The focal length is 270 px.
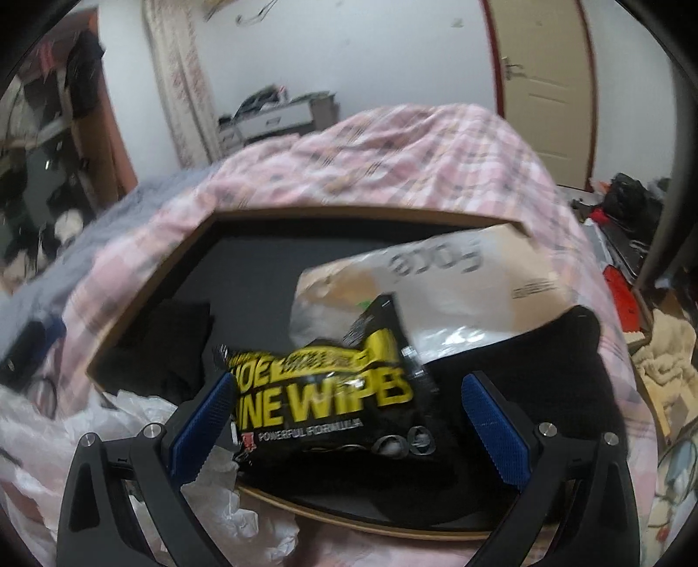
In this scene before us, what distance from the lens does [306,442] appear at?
0.279 ft

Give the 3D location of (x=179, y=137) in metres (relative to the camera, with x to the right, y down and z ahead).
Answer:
(-1.072, -1.041, 1.246)

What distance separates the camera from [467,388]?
0.10 meters

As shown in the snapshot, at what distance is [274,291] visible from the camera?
199 mm

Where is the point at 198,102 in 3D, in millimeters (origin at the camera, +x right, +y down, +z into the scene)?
(-1014, -1346, 1260)

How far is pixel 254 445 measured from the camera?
0.291 feet

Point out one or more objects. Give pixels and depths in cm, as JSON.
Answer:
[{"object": "wipes pack", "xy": [323, 392], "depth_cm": 9.1}, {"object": "brown tray", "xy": [143, 305], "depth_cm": 18.4}]

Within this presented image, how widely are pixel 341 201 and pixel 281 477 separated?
0.917ft

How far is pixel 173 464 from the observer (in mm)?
52

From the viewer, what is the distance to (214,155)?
1532 millimetres

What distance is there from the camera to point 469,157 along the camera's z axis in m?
0.35

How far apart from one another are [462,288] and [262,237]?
0.20 m

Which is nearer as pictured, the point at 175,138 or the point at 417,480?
the point at 417,480

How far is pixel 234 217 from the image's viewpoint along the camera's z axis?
25.8 cm

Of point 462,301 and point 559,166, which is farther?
point 559,166

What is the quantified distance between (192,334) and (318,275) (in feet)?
0.36

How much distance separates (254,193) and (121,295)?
18.3 centimetres

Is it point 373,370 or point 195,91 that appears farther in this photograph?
point 195,91
